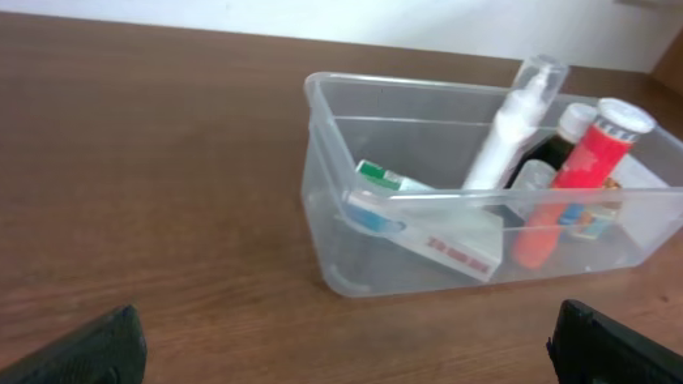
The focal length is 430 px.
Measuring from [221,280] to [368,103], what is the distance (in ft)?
0.53

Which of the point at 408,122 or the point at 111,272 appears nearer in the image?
the point at 111,272

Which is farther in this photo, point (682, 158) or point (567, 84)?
point (567, 84)

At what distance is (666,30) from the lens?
86.2cm

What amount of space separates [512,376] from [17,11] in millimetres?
603

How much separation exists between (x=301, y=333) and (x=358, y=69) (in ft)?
1.32

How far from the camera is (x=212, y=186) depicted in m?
0.33

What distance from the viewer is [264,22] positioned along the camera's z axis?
574 mm

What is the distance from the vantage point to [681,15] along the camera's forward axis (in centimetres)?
84.5

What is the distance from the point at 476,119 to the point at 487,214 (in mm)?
137

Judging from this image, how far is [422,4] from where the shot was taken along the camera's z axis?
0.64 metres

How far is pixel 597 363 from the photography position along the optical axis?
0.259 feet

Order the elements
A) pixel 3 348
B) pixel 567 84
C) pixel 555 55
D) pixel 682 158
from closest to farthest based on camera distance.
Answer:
1. pixel 3 348
2. pixel 682 158
3. pixel 567 84
4. pixel 555 55

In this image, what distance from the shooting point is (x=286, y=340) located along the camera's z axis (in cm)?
25.0

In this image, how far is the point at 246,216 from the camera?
0.32 m

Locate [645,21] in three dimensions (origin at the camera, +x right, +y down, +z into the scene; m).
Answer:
(0.619, -0.346, 0.824)

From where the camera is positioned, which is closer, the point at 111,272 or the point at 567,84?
the point at 111,272

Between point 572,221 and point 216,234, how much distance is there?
0.796 feet

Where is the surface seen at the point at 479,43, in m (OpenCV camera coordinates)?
(0.241, -0.258, 0.721)

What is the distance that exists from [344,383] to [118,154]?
24.4 centimetres

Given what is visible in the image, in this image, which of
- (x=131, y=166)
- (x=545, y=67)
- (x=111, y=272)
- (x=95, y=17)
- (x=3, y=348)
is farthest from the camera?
(x=95, y=17)

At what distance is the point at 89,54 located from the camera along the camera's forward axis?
44.2cm

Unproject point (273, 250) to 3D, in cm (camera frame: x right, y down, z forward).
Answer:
(-4.7, 4.0, 29.9)
